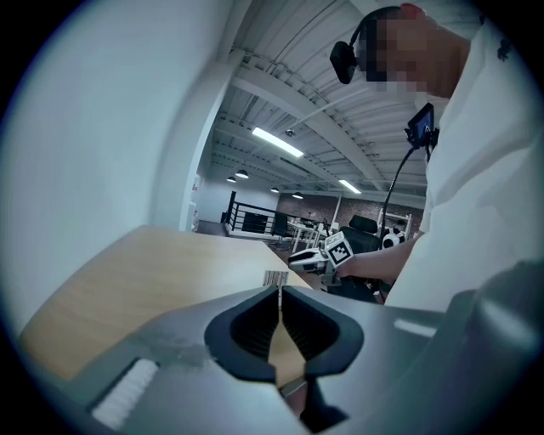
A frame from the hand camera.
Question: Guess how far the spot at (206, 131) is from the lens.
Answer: Maybe 49.5 inches.

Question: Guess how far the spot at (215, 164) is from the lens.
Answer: Maybe 182.6 inches.

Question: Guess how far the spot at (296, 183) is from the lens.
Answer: Maybe 195.0 inches.

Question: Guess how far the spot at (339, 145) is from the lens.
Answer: Maybe 88.5 inches.

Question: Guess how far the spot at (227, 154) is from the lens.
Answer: Maybe 175.7 inches.

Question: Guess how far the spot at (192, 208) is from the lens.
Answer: Maybe 70.1 inches.

